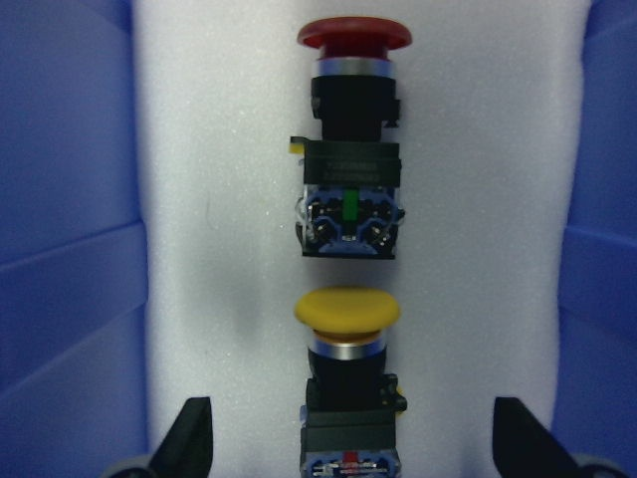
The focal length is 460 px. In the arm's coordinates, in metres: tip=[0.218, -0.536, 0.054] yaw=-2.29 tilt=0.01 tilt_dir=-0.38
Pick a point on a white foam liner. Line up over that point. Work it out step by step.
White foam liner: pixel (478, 250)
Spot straight below the gripper: (355, 396)
Offset right in the picture ≈ 0.052 m
Offset up in the picture ≈ 0.048 m
Picture right, in the arm's axes = (cos(yaw), sin(yaw)) = (cos(-2.29), sin(-2.29)) = (-0.659, -0.752)
Picture up, in the arm's axes = (-sin(yaw), cos(yaw)) = (0.752, -0.659)
Move = offset right * picture right + offset up * picture up = 0.052 * (-0.659, -0.752) + 0.048 * (0.752, -0.659) = (0.002, -0.071) m
Target = tip + move = (0.218, -0.536) + (0.002, -0.071) = (0.220, -0.607) m
Length of the move = sqrt(0.002^2 + (-0.071)^2) = 0.071 m
Lined up before the move (within 0.02 m)? 0.071 >= 0.02, so no
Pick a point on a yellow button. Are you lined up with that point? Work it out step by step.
Yellow button: pixel (347, 312)
Spot straight below the gripper: (355, 396)
Offset right in the picture ≈ -0.002 m
Offset up in the picture ≈ 0.031 m
Picture right, in the arm's axes = (cos(yaw), sin(yaw)) = (cos(-2.29), sin(-2.29)) = (-0.659, -0.752)
Picture up, in the arm's axes = (-sin(yaw), cos(yaw)) = (0.752, -0.659)
Move = offset right * picture right + offset up * picture up = -0.002 * (-0.659, -0.752) + 0.031 * (0.752, -0.659) = (0.025, -0.019) m
Target = tip + move = (0.218, -0.536) + (0.025, -0.019) = (0.243, -0.555) m
Length of the move = sqrt(0.025^2 + (-0.019)^2) = 0.031 m
Lined up (within 0.02 m)? 0.031 >= 0.02, so no
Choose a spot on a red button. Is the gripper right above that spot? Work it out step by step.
Red button: pixel (353, 34)
Spot straight below the gripper: (355, 396)
Offset right in the picture ≈ 0.001 m
Offset up in the picture ≈ 0.122 m
Picture right, in the arm's axes = (cos(yaw), sin(yaw)) = (cos(-2.29), sin(-2.29)) = (-0.659, -0.752)
Picture up, in the arm's axes = (-sin(yaw), cos(yaw)) = (0.752, -0.659)
Move = offset right * picture right + offset up * picture up = 0.001 * (-0.659, -0.752) + 0.122 * (0.752, -0.659) = (0.091, -0.081) m
Target = tip + move = (0.218, -0.536) + (0.091, -0.081) = (0.309, -0.617) m
Length of the move = sqrt(0.091^2 + (-0.081)^2) = 0.122 m
Lined up (within 0.02 m)? 0.122 >= 0.02, so no
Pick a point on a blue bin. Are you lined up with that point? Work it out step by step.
Blue bin: pixel (60, 199)
Spot straight below the gripper: (355, 396)
Offset right in the picture ≈ -0.086 m
Offset up in the picture ≈ 0.074 m
Picture right, in the arm's axes = (cos(yaw), sin(yaw)) = (cos(-2.29), sin(-2.29)) = (-0.659, -0.752)
Picture up, in the arm's axes = (-sin(yaw), cos(yaw)) = (0.752, -0.659)
Move = offset right * picture right + offset up * picture up = -0.086 * (-0.659, -0.752) + 0.074 * (0.752, -0.659) = (0.112, 0.016) m
Target = tip + move = (0.218, -0.536) + (0.112, 0.016) = (0.330, -0.520) m
Length of the move = sqrt(0.112^2 + 0.016^2) = 0.113 m
Lined up (within 0.02 m)? 0.113 >= 0.02, so no
